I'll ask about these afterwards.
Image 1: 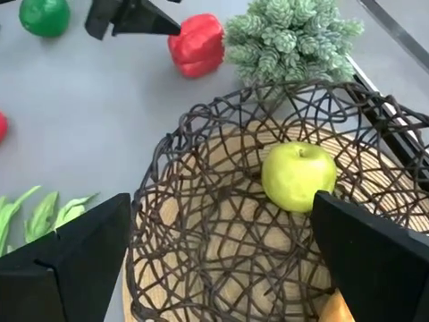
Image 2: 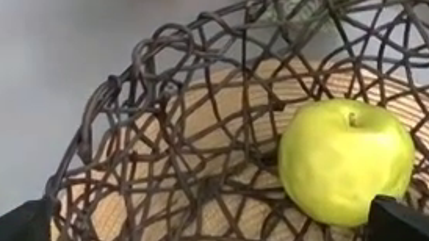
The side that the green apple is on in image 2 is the right.
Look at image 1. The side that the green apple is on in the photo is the right.
